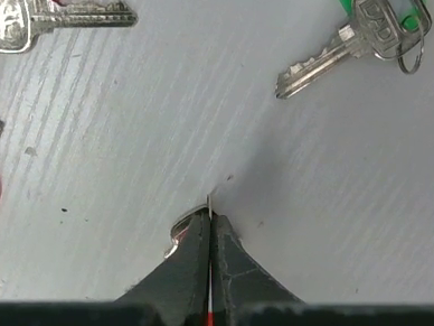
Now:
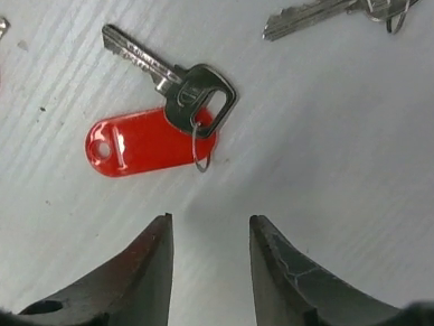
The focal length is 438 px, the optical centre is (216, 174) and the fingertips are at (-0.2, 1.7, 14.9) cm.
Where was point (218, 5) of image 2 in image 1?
[223, 73]
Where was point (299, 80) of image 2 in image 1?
[318, 131]
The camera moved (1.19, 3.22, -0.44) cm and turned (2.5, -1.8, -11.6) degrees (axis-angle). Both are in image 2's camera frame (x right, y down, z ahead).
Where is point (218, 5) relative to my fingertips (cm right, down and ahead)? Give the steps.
In image 1: (223, 73)
Lens distortion: small
Corrected for the turn = (223, 73) rotated by (-2.5, 1.8, 11.6) degrees = (255, 97)
Parallax in y = 97 - 5 = 92 px
Pixels from centre = 97 - 174 = -77 px
Depth = (focal length * move down - pixels from centre * move ahead) / parallax = (438 * 3.22 - (-77) * (-0.44)) / 92 = (1410.36 - 33.88) / 92 = 1376.48 / 92 = 15.0 cm
Right of the camera = (x - centre x) * depth / focal length = (218 - 216) * 15.0 / 438 = 0.1 cm
Down from the camera = (y - centre y) * depth / focal length = (5 - 174) * 15.0 / 438 = -5.8 cm
Offset = (right, down, depth) - fingertips = (0.1, -5.8, 15.0) - (-0.2, 1.7, 14.9) = (0.3, -7.5, 0.1) cm
Is that point where the fingertips would close? no
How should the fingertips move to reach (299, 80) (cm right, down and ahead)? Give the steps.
In image 1: (318, 131)
Lens distortion: small
Corrected for the turn = (318, 131) rotated by (-2.5, 1.8, 11.6) degrees = (337, 173)
Parallax in y = 173 - 80 = 93 px
Pixels from centre = 173 - 174 = -1 px
Depth = (focal length * move down - pixels from centre * move ahead) / parallax = (438 * 3.22 - (-1) * (-0.44)) / 93 = (1410.36 - 0.44) / 93 = 1409.92 / 93 = 15.2 cm
Right of the camera = (x - centre x) * depth / focal length = (299 - 216) * 15.2 / 438 = 2.9 cm
Down from the camera = (y - centre y) * depth / focal length = (80 - 174) * 15.2 / 438 = -3.3 cm
Offset = (right, down, depth) - fingertips = (2.9, -3.3, 15.2) - (-0.2, 1.7, 14.9) = (3.1, -5.0, 0.3) cm
Is that point where the fingertips would close? no
